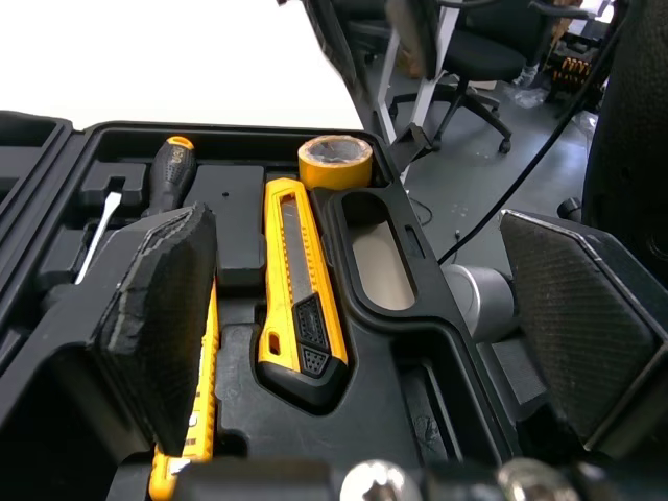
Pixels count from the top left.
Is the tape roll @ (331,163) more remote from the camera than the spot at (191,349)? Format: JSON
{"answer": true}

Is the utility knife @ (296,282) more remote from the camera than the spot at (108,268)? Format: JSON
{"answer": true}

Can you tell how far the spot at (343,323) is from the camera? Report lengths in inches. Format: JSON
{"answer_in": 7.5}

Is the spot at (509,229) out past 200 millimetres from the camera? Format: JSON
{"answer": false}

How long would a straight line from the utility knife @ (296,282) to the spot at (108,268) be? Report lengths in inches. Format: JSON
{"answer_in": 5.5}

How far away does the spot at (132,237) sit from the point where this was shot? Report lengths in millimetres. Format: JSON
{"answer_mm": 70}

